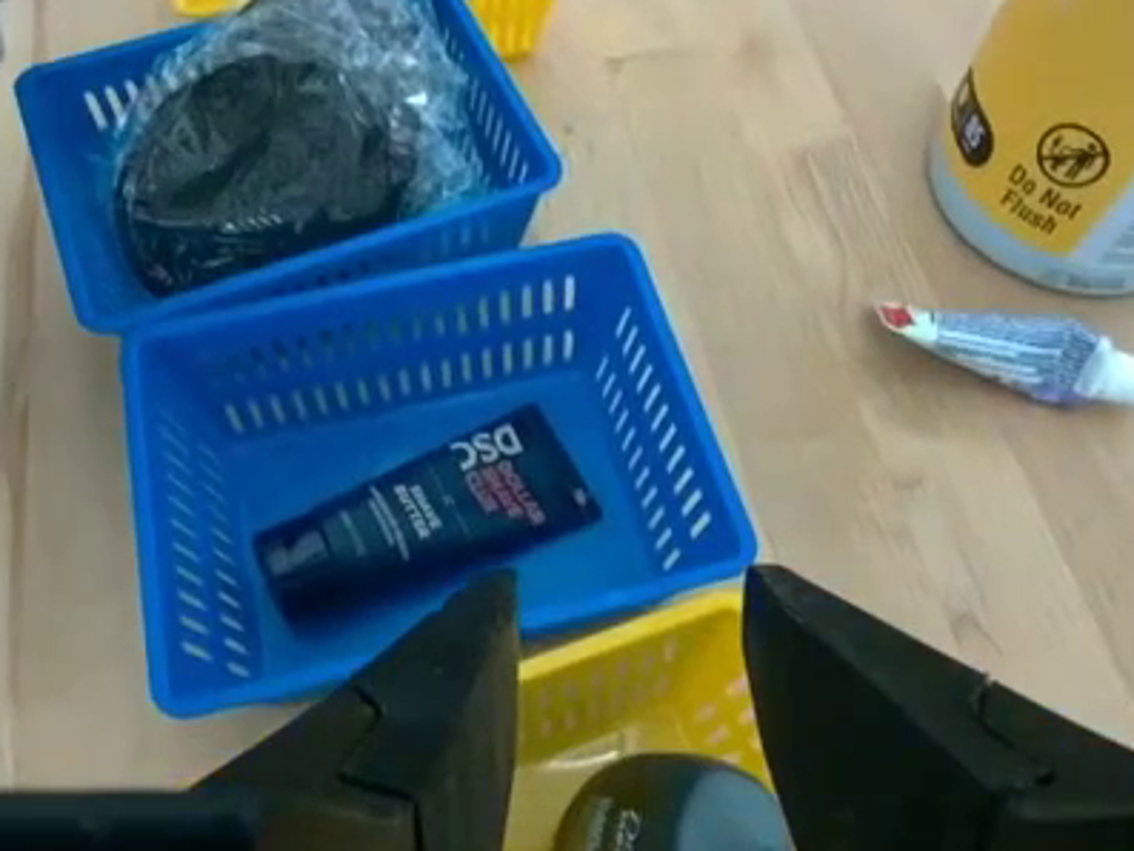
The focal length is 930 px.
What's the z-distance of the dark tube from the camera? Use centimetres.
27.3 centimeters.
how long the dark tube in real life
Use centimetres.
10.0 centimeters.
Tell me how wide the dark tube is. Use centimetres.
3.5 centimeters.
